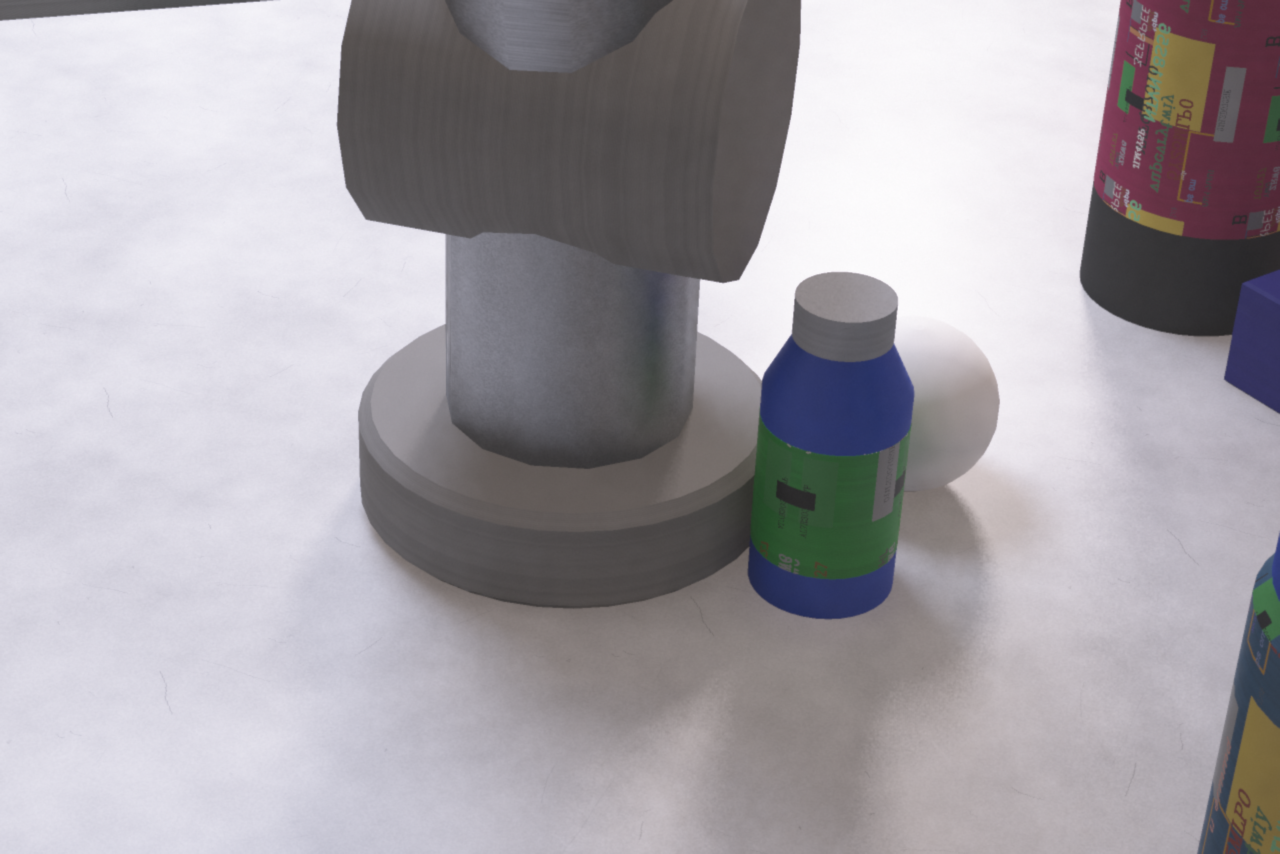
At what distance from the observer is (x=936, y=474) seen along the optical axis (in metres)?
0.786

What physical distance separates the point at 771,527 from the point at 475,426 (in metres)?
0.096

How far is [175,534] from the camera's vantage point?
774mm

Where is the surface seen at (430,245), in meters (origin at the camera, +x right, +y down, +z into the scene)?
(-0.079, -0.069, 0.939)

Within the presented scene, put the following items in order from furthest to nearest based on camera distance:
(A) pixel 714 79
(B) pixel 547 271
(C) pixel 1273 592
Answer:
(B) pixel 547 271, (A) pixel 714 79, (C) pixel 1273 592

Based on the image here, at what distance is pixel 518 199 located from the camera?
695 mm

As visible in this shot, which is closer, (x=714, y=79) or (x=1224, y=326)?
(x=714, y=79)

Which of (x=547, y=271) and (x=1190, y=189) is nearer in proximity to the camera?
(x=547, y=271)

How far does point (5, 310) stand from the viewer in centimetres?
88.6

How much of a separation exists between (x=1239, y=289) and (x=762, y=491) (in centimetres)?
24.7

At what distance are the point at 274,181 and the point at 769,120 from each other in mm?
310

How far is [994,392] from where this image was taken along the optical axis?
0.789 metres

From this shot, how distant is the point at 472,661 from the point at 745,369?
14.3 cm

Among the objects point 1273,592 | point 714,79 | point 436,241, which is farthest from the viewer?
point 436,241

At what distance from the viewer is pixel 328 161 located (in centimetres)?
99.6

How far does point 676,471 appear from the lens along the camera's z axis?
751 mm

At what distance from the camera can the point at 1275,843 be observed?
0.558 meters

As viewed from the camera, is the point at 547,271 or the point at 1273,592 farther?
the point at 547,271

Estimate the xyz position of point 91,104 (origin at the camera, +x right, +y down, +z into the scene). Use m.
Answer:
(-0.228, -0.134, 1.032)

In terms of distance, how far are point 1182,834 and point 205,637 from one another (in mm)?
285

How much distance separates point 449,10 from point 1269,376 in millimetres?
336

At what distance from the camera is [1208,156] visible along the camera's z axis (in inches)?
34.06

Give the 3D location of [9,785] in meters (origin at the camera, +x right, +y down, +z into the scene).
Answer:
(-0.171, 0.097, 0.672)
